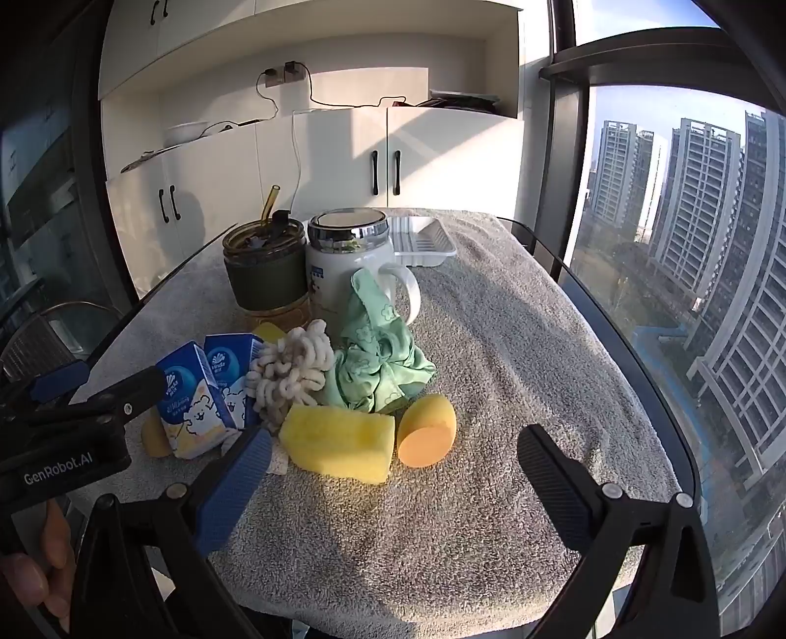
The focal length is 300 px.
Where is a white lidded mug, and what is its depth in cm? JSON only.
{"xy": [349, 264], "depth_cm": 25.0}
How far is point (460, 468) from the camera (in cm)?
19.8
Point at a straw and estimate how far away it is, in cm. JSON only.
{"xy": [270, 203], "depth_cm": 24.8}
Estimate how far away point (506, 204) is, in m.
0.79
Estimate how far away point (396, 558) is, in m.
0.15
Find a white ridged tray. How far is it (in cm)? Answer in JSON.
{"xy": [423, 241], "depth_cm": 52.2}
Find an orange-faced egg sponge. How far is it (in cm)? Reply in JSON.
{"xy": [427, 437], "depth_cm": 18.5}
